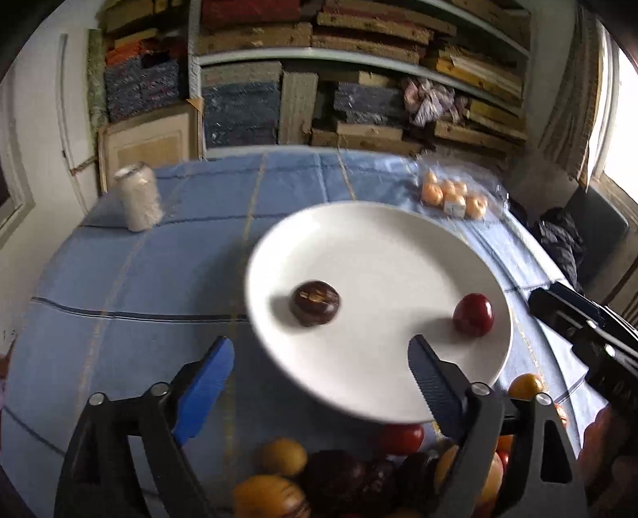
Q: depth of the spot at pixel (183,125)
Answer in cm.
A: 93.2 cm
Q: How far is the red fruit @ (473,314) away from the dark brown fruit @ (315,302) (cm)?
A: 14.4 cm
Q: Taking depth into account, what's the distance between the spot at pixel (446,394) and the spot at pixel (505,244) (cm)?
A: 39.8 cm
Q: How far away from the viewer does the dark brown fruit @ (315,302) sit (cm)?
A: 19.4 cm
Q: Can you tell how far the red fruit @ (473,314) is from the camera (cm)?
A: 19.1 cm
Q: The spot at pixel (274,303) is how far from the spot at pixel (500,164) (cm)?
A: 167.4 cm
